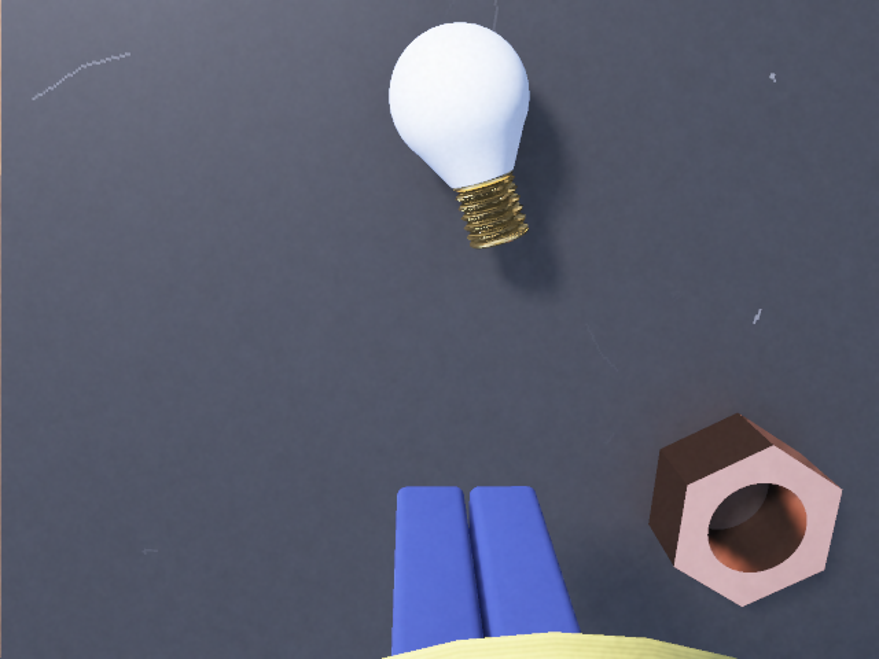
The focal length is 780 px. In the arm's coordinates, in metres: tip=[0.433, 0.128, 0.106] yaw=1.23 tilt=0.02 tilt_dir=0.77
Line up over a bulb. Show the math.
Bulb: at (466, 121)
Going straight down, the gripper lands at: (444, 404)
Gap right in the picture ≈ 0.002 m
Gap up in the picture ≈ 0.070 m
Picture right, in the arm's axes = (cos(yaw), sin(yaw)) = (cos(1.23), sin(1.23)) = (0.334, 0.942)
Picture up, in the arm's axes = (-sin(yaw), cos(yaw)) = (-0.942, 0.334)
Move = gap right · picture right + gap up · picture up = 0.002 · (0.334, 0.942) + 0.070 · (-0.942, 0.334) = (-0.065, 0.025) m
Goal = tip + move = (0.433, 0.128) + (-0.065, 0.025) = (0.368, 0.153) m
Length of the move = √((-0.065)² + 0.025²) = 0.070 m
Lined up to begin with (within 0.02 m)? 0.070 ≥ 0.02, so no
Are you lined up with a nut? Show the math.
Nut: at (758, 541)
Going straight down, the gripper lands at: (444, 404)
Gap right in the picture ≈ 0.082 m
Gap up in the picture ≈ -0.037 m
Picture right, in the arm's axes = (cos(yaw), sin(yaw)) = (cos(1.23), sin(1.23)) = (0.334, 0.942)
Picture up, in the arm's axes = (-sin(yaw), cos(yaw)) = (-0.942, 0.334)
Move = gap right · picture right + gap up · picture up = 0.082 · (0.334, 0.942) + (-0.037) · (-0.942, 0.334) = (0.062, 0.065) m
Goal = tip + move = (0.433, 0.128) + (0.062, 0.065) = (0.495, 0.193) m
Length of the move = √(0.062² + 0.065²) = 0.090 m
Lined up (within 0.02 m)? 0.090 ≥ 0.02, so no
